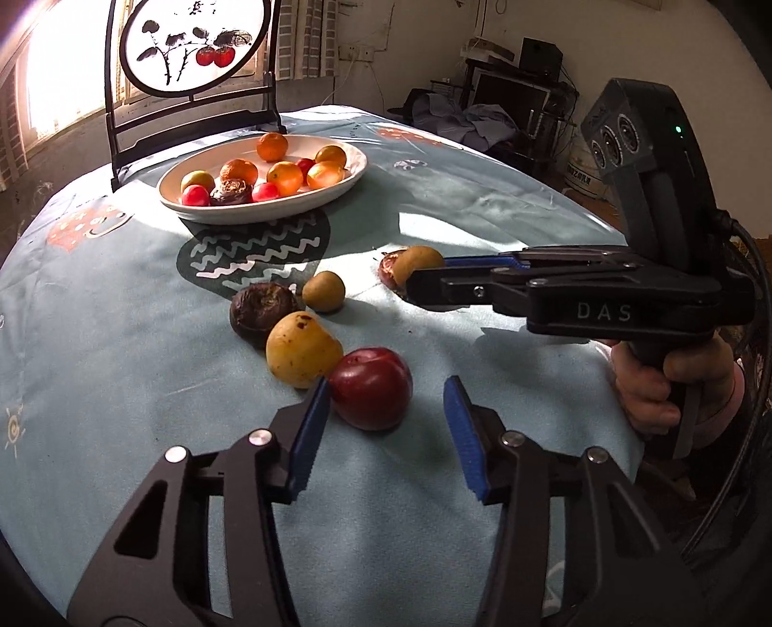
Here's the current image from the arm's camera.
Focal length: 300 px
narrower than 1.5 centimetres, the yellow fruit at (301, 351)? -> No.
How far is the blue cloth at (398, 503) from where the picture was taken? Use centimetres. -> About 11.1 centimetres.
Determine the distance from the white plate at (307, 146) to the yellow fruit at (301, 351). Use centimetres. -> About 37.2 centimetres.
